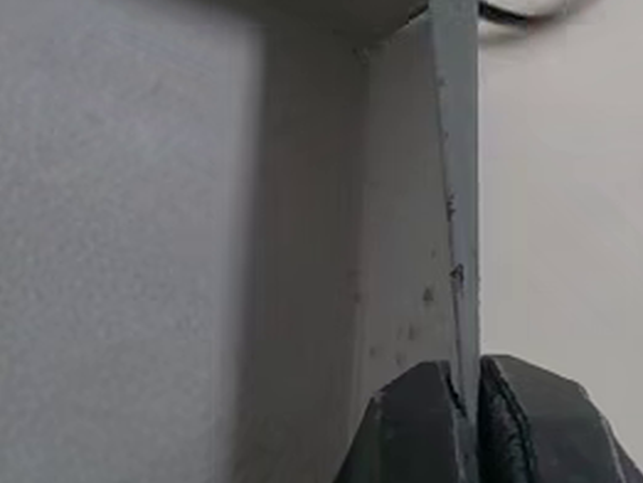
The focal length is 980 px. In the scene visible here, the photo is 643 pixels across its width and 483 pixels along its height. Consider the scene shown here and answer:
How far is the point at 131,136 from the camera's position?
120 millimetres

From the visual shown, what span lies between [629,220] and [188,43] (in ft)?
0.224

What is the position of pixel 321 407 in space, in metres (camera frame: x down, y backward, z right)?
(0.019, -0.112, 0.000)

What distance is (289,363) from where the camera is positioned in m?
0.114

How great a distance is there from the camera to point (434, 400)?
79mm

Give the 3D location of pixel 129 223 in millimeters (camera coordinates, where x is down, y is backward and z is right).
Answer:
(-2, -114, -22)

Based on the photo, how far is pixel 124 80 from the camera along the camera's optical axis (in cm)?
12.4

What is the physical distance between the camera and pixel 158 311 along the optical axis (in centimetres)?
11.0

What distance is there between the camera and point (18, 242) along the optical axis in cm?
10.8

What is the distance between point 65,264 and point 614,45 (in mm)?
96

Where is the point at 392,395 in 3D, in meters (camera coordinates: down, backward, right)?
(0.013, -0.081, 0.006)

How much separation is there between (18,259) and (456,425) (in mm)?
55

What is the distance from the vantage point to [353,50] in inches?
5.62

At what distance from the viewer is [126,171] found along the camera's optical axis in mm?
117

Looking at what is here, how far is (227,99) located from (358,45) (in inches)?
0.99

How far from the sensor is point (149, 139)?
0.397 feet
